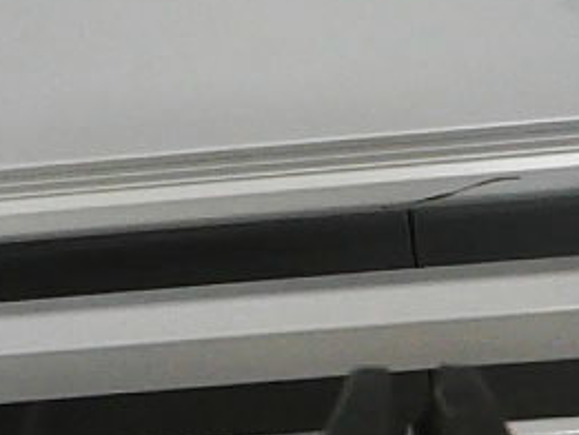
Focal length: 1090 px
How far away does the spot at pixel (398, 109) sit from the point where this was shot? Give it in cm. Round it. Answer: around 24 cm
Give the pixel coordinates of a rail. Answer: (411, 174)
